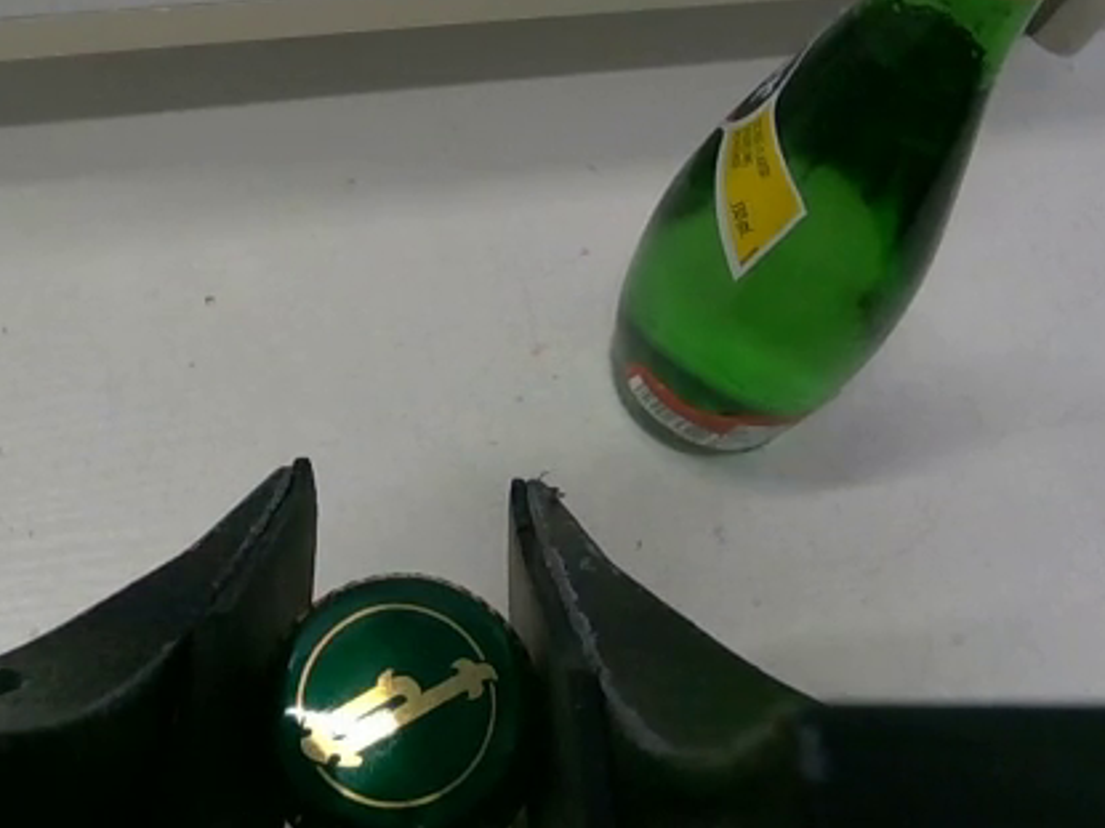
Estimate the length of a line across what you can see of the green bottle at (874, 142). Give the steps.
Physical size ≈ 4.5 cm
Edges: (776, 71), (951, 197)
Size in the image = √((951 - 776)² + (197 - 71)²) = 216 px
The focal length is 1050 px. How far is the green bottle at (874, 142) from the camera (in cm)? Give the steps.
Distance = focal length × physical size / size in the image = 1050 × 4.5 / 216 = 21.9 cm
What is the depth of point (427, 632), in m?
0.101
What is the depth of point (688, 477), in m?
0.315
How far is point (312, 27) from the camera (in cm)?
31.0
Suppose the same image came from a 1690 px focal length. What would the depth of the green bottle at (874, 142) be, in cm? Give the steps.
Distance = focal length × physical size / size in the image = 1690 × 4.5 / 216 = 35.2 cm
